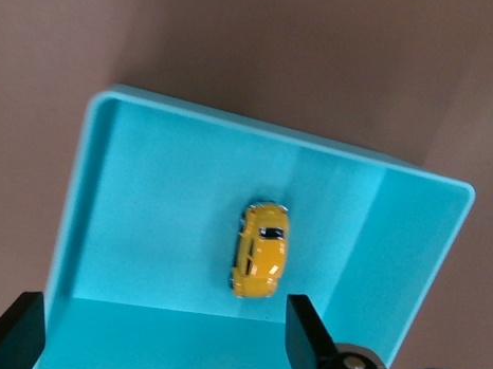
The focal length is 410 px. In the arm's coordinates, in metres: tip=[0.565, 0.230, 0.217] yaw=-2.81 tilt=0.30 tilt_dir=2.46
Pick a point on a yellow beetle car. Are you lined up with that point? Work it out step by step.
Yellow beetle car: at (263, 238)
Going straight down, the gripper lands at: (140, 134)
Gap right in the image: about 0.109 m
Gap up in the image: about -0.101 m
Image right, in the arm's axes = (cos(yaw), sin(yaw)) = (cos(-2.81), sin(-2.81)) = (-0.946, -0.326)
Image up, in the arm's axes = (-sin(yaw), cos(yaw)) = (0.326, -0.946)
Move = gap right * image right + gap up * image up = 0.109 * (-0.946, -0.326) + (-0.101) * (0.326, -0.946) = (-0.136, 0.060) m
New position = tip + move = (0.565, 0.230) + (-0.136, 0.060) = (0.429, 0.290) m
Distance to move = sqrt((-0.136)^2 + 0.060^2) = 0.149 m
Lined up (within 0.02 m)? 0.149 >= 0.02, so no
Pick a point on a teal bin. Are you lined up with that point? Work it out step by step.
Teal bin: at (145, 317)
Going straight down, the gripper lands at: (140, 134)
Gap right in the image: about -0.008 m
Gap up in the image: about -0.188 m
Image right, in the arm's axes = (cos(yaw), sin(yaw)) = (cos(-2.81), sin(-2.81)) = (-0.946, -0.326)
Image up, in the arm's axes = (-sin(yaw), cos(yaw)) = (0.326, -0.946)
Move = gap right * image right + gap up * image up = -0.008 * (-0.946, -0.326) + (-0.188) * (0.326, -0.946) = (-0.054, 0.180) m
New position = tip + move = (0.565, 0.230) + (-0.054, 0.180) = (0.511, 0.410) m
Distance to move = sqrt((-0.054)^2 + 0.180^2) = 0.188 m
Lined up (within 0.02 m)? 0.188 >= 0.02, so no
